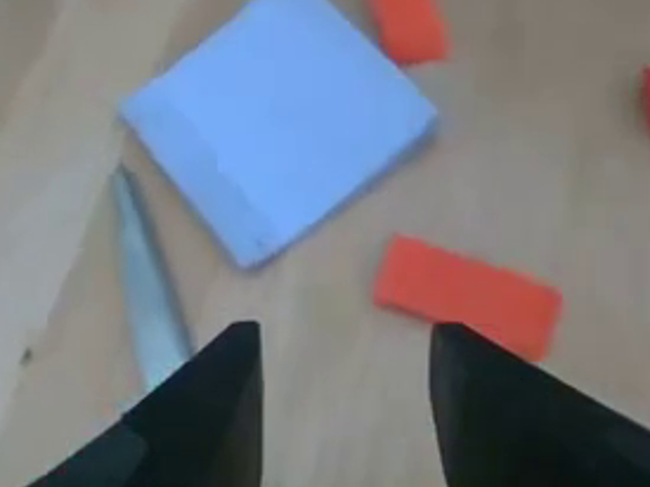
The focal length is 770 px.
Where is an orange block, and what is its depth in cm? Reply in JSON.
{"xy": [450, 289], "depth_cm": 21.4}
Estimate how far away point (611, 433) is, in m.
0.07
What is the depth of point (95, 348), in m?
0.23
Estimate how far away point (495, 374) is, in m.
0.09
